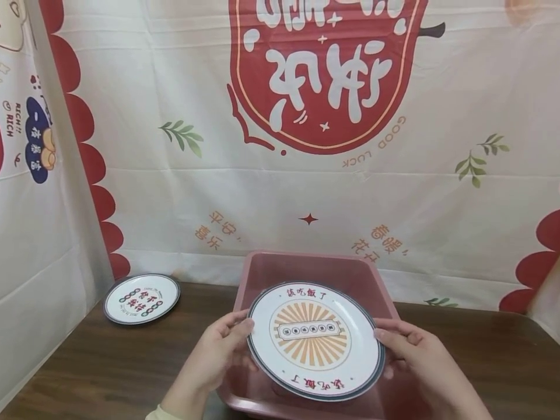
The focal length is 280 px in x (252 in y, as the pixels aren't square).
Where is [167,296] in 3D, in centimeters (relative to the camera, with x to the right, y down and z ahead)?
(-28.1, 24.3, 66.2)

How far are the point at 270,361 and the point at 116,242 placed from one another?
0.537 meters

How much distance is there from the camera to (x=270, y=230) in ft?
2.200

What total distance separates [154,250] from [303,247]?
38.2 cm

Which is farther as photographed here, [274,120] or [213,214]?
[213,214]

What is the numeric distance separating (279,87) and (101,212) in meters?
0.514

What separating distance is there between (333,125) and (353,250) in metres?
0.329

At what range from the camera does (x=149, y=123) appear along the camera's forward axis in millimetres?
535

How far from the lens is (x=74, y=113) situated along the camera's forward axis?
510mm

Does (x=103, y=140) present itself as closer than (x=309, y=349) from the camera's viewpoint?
No

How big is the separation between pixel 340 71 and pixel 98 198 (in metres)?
0.590

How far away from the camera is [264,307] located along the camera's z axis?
41.4 cm

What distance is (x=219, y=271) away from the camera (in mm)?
733

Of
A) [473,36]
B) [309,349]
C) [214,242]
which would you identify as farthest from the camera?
[214,242]

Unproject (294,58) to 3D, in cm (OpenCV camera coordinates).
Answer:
(2.4, -29.0, 48.9)

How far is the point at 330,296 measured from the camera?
1.475 feet

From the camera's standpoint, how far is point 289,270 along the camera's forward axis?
69.8cm

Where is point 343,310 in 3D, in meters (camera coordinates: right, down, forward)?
(0.091, 0.166, 0.430)

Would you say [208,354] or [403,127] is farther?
[403,127]

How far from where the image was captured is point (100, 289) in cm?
65.8

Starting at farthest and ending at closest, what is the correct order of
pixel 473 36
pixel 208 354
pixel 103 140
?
pixel 103 140 > pixel 473 36 > pixel 208 354

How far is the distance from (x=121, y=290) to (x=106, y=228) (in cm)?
18.2

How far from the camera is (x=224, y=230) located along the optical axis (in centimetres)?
66.7
